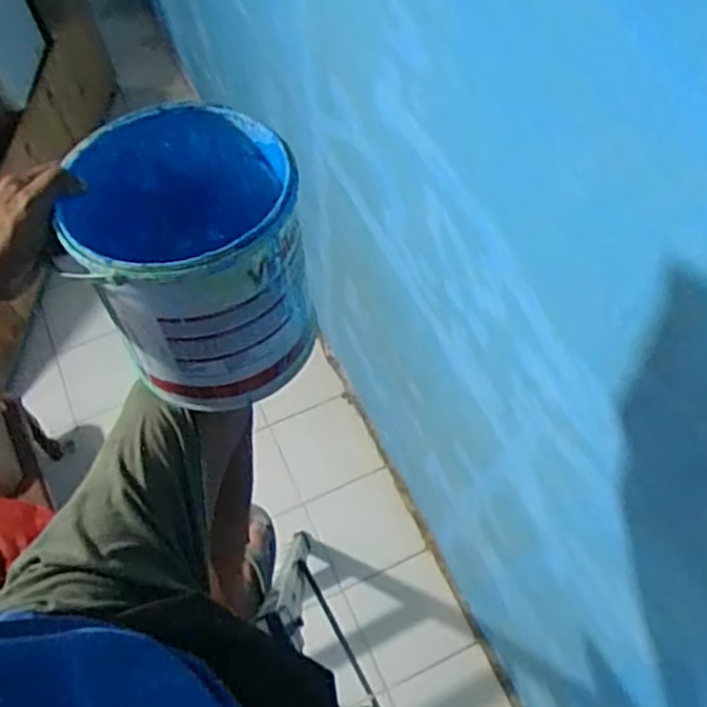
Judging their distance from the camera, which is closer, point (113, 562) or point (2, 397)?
point (113, 562)

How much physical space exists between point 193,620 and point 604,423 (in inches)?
25.89

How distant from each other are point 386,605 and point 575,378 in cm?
154.4

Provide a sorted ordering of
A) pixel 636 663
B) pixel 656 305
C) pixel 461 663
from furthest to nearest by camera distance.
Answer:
pixel 461 663
pixel 636 663
pixel 656 305

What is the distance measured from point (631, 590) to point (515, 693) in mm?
1163

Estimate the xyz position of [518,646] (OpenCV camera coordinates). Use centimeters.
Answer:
(50.0, 88.6, 213.7)

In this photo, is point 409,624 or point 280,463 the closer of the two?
point 409,624

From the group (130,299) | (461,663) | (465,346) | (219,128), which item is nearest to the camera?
(130,299)

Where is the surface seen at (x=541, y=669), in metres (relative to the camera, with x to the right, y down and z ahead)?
(0.547, 0.919, 2.055)

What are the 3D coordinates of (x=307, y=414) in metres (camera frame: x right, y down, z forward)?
(-0.177, 0.232, 2.704)

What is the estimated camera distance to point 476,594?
2285 mm

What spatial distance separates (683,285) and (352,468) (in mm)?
1964

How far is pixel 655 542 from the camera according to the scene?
1028 mm

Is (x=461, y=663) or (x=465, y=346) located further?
(x=461, y=663)

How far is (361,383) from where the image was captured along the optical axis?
2667 millimetres

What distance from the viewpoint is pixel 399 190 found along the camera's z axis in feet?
4.749

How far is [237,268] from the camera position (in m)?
0.506

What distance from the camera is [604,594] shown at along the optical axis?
4.140 ft

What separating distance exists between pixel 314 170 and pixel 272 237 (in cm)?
163.8

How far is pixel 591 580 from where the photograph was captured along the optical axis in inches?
50.66

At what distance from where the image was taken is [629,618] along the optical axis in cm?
121.6

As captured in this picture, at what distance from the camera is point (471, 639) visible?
224.4cm

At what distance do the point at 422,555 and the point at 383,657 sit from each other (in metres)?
0.345
